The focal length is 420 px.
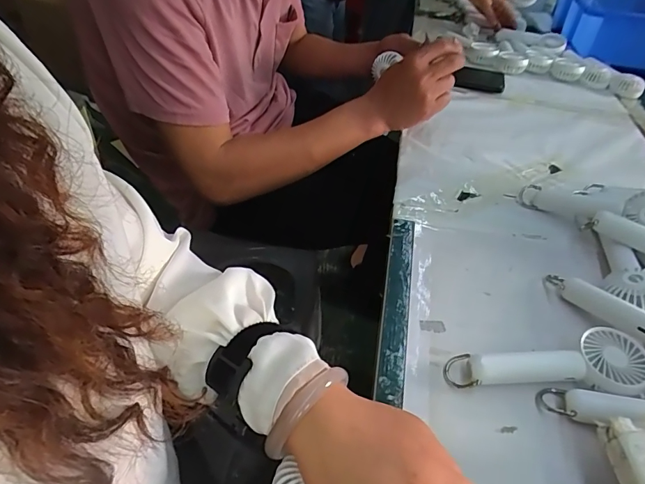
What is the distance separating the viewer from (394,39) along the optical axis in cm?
64.3

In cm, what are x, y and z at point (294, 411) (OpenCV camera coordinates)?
(-1.7, 10.3, 25.7)

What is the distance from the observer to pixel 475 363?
0.346m

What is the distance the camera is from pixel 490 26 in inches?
39.99

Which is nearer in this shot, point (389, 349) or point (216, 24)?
point (389, 349)

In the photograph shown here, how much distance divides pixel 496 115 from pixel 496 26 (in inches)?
17.98

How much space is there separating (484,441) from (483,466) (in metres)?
0.018

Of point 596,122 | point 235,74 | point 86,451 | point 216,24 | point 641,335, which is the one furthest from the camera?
point 596,122

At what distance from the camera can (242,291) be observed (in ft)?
1.103

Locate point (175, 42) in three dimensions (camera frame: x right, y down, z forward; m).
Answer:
(-0.169, -0.229, 0.494)

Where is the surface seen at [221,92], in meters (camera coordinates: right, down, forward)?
(-0.129, -0.190, 0.546)

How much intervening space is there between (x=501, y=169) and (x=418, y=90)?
0.525 ft

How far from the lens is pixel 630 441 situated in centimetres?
27.3

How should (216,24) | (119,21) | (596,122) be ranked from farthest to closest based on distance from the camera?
(596,122) > (216,24) > (119,21)

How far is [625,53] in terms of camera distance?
95.2 cm

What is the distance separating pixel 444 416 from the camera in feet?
1.099

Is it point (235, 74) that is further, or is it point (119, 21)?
point (235, 74)

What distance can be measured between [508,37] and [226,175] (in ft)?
2.439

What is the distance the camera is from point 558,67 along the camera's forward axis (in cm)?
81.6

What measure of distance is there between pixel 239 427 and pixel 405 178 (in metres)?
0.369

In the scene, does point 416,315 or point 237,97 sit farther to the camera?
point 237,97

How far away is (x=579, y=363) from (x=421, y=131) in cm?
40.0

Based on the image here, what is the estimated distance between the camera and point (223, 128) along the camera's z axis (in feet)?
1.814
